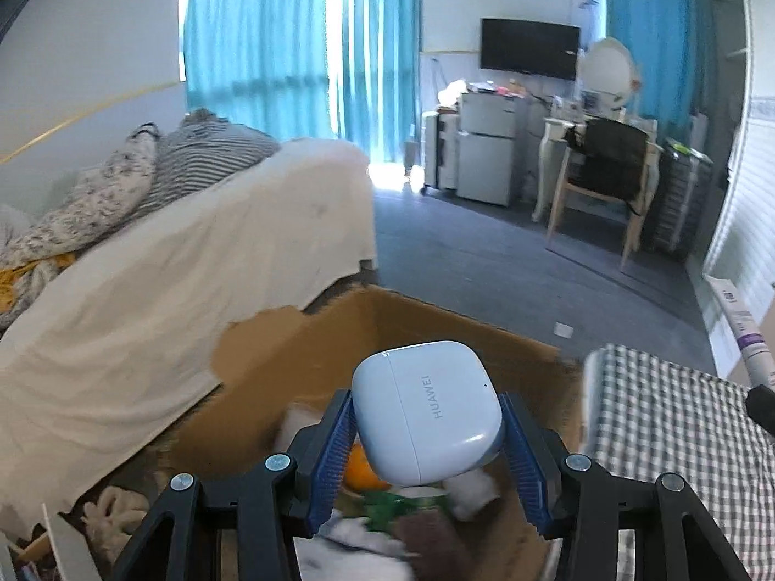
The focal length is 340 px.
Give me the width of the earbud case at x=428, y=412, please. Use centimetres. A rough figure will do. 5 centimetres
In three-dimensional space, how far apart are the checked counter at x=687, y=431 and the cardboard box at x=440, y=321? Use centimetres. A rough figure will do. 35 centimetres
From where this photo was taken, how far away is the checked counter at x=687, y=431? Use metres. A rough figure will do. 0.31 metres
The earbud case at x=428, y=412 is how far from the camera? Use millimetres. 101 millimetres
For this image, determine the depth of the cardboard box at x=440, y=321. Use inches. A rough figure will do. 13 inches
